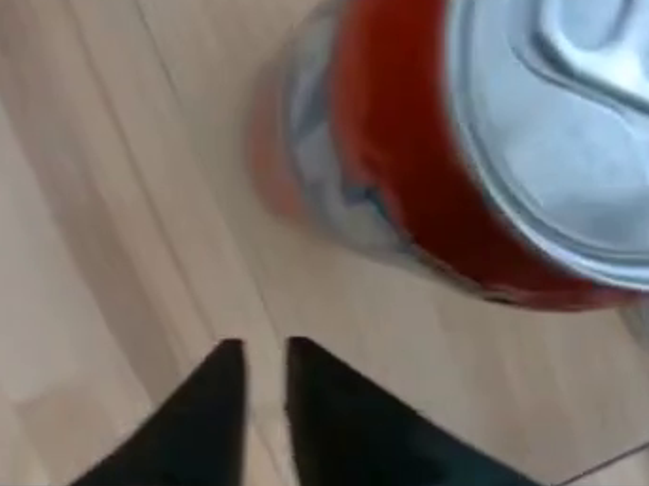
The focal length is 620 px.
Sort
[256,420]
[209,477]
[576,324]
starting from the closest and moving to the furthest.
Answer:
[209,477], [576,324], [256,420]

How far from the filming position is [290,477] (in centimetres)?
35.2

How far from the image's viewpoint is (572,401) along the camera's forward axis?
8.68 inches

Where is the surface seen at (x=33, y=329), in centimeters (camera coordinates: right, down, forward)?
(-15.6, 4.7, 30.6)

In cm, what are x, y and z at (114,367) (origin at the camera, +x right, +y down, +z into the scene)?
(-11.5, 6.8, 31.9)

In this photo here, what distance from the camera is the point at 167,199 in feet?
1.045

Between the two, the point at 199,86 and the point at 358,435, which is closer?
the point at 358,435

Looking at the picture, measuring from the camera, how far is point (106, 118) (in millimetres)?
306

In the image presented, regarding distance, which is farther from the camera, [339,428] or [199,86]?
[199,86]

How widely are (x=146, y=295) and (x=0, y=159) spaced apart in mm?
105

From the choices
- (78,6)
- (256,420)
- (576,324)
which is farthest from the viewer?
(256,420)

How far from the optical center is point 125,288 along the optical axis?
31.7 centimetres

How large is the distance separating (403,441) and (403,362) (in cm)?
29.9

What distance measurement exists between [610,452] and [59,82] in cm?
28.8

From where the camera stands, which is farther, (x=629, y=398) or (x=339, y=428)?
(x=629, y=398)

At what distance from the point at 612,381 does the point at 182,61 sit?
0.782ft

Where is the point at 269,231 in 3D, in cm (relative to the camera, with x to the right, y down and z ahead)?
(-3.1, -0.6, 33.5)

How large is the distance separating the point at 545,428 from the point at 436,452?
0.168 meters

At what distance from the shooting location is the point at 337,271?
34.7 cm

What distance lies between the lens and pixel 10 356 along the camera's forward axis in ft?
0.997

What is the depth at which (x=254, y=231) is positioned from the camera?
33.3 centimetres

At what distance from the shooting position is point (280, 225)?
0.337m
